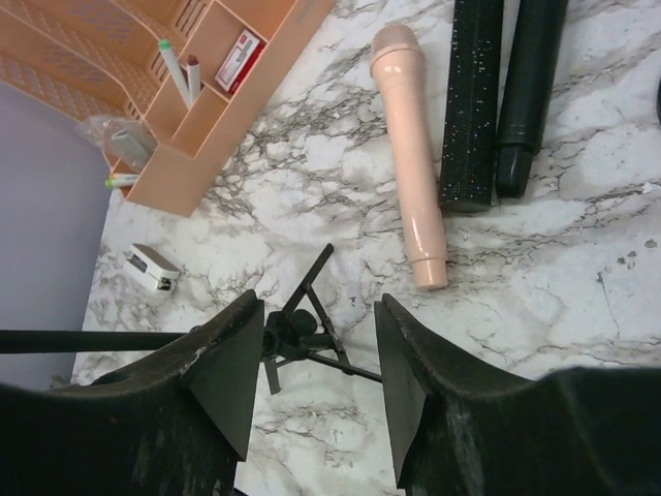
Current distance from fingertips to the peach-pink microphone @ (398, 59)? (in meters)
approximately 0.271 m
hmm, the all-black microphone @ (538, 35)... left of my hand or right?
right
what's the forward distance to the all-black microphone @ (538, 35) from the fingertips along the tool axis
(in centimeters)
approximately 22.1 cm
